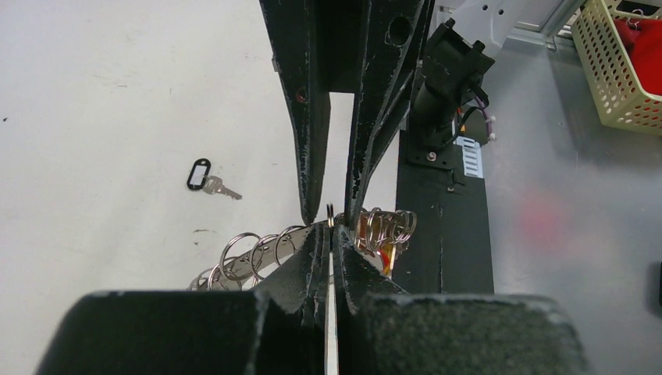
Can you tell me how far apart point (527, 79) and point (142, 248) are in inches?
26.20

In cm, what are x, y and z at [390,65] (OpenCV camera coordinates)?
(1.9, -4.4, 11.8)

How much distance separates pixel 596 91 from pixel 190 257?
0.71 metres

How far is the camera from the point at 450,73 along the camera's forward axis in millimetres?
413

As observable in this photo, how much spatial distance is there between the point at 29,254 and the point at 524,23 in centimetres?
87.5

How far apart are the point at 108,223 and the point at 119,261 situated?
0.05 meters

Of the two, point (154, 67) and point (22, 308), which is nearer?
point (22, 308)

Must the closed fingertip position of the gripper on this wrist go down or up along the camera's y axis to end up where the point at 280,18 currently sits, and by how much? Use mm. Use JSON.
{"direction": "up", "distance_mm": 78}

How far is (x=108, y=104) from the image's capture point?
0.47 m

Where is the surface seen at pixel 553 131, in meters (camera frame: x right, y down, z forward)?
(0.360, -0.098, 0.554)

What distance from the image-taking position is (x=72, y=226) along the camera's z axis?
0.38 meters

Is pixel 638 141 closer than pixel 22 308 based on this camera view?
No

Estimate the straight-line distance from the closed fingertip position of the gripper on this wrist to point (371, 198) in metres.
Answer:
0.30

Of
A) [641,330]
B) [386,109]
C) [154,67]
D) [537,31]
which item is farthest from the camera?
[537,31]

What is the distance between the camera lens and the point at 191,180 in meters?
0.42

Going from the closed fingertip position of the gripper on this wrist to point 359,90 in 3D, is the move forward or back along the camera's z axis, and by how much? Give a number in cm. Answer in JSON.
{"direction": "back", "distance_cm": 2.8}

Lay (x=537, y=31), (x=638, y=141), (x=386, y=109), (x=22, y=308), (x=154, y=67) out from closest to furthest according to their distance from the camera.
(x=386, y=109)
(x=22, y=308)
(x=154, y=67)
(x=638, y=141)
(x=537, y=31)

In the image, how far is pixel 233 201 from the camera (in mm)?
414

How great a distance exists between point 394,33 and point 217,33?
0.53m

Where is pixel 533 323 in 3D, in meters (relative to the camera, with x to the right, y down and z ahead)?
(0.019, 0.012, 0.032)

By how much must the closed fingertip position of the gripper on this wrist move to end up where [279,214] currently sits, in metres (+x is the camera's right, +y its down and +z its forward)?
(-0.066, 0.010, 0.264)

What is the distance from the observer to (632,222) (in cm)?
48.4

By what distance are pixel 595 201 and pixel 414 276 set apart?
31.8cm

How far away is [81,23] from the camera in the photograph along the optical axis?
0.53 m

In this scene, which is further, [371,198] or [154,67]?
[154,67]

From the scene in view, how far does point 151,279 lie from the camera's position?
357 mm

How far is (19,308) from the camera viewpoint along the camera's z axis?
12.94 inches
